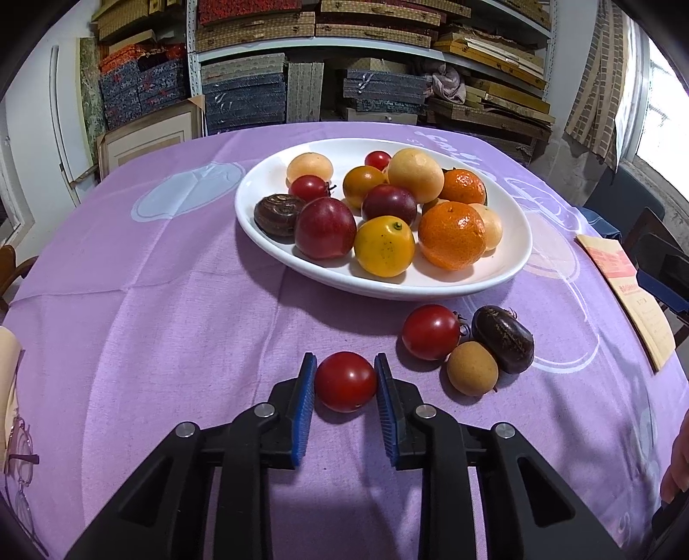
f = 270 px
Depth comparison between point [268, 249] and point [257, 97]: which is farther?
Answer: Point [257, 97]
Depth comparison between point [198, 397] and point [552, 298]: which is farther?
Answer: Point [552, 298]
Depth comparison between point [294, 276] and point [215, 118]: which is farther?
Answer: Point [215, 118]
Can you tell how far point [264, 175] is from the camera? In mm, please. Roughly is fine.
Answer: 227mm
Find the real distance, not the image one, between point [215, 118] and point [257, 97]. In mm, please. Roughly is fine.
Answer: 224mm
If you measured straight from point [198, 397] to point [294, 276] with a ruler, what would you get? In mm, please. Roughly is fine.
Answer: 100mm
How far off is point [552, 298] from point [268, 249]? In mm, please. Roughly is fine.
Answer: 230mm
